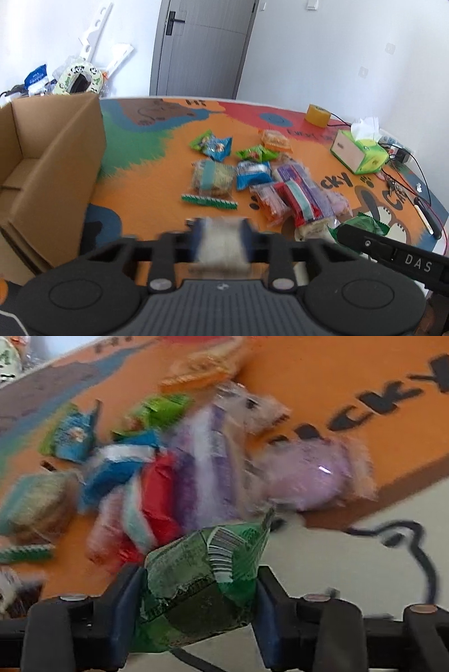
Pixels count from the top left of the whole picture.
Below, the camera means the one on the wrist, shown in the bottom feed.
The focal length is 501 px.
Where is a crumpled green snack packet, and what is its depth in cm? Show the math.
Location: (201, 595)
Opposite edges: (183, 537), (214, 635)
Size in the image = sqrt((214 - 183)**2 + (635 - 537)**2) = 103 px
Real size ~ 2.7 cm
Depth = focal length * real size / size in the image = 501 * 2.7 / 103 = 13.1 cm
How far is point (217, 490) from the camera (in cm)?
21.9
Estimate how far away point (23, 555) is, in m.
0.281
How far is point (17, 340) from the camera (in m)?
1.707
